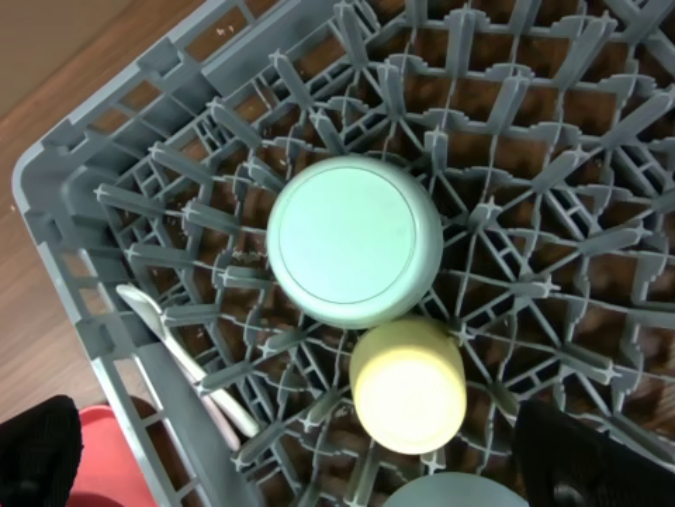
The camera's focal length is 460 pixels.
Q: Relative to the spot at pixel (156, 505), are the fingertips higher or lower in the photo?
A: higher
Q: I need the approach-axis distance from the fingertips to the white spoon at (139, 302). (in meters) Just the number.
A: 0.235
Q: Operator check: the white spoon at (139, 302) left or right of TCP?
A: left
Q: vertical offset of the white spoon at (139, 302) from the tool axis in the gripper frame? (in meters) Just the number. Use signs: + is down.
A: 0.112
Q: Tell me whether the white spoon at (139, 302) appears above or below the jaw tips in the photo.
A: above
